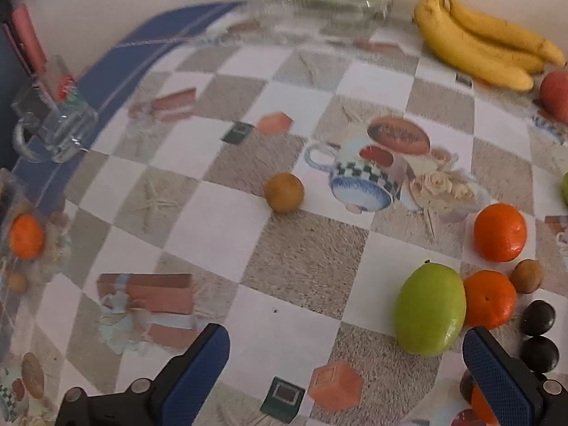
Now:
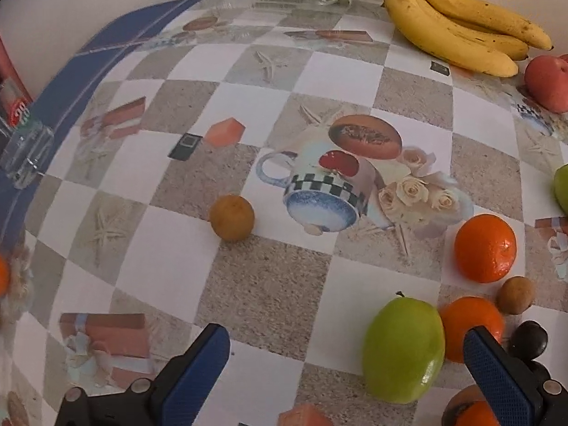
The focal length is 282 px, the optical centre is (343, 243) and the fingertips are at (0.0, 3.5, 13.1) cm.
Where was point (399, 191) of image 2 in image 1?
[427, 182]
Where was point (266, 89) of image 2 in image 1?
[311, 89]
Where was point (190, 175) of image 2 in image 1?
[242, 157]
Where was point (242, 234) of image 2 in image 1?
[292, 207]
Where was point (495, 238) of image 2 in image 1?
[509, 223]
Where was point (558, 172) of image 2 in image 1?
[567, 176]
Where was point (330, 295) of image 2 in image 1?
[366, 264]
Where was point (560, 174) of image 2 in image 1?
out of view
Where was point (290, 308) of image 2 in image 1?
[331, 272]
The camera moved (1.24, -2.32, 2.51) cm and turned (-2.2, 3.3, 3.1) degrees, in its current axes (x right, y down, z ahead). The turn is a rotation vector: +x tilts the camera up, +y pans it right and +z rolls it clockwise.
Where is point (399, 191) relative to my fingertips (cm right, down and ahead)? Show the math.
Same point in image 1: (427, 182)
Lens distortion: too large to triangulate
Estimated depth ~ 18.0 cm
Right of the camera = (x - centre x) * depth / focal length = (399 - 343) * 18.0 / 282 = 3.6 cm
Down from the camera = (y - centre y) * depth / focal length = (191 - 243) * 18.0 / 282 = -3.3 cm
Offset = (right, down, depth) - fingertips = (3.6, -3.3, 18.0) - (0.0, 3.5, 13.1) = (3.6, -6.8, 4.9) cm
Would the fingertips close on that exact spot? no
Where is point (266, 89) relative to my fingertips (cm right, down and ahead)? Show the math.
Same point in image 1: (311, 89)
Lens distortion: too large to triangulate
Estimated depth ~ 20.3 cm
Right of the camera ~ -6.4 cm
Down from the camera ~ -12.8 cm
Offset = (right, down, depth) - fingertips = (-6.4, -12.8, 20.3) - (0.0, 3.5, 13.1) = (-6.4, -16.3, 7.2) cm
Would the fingertips close on that exact spot? no
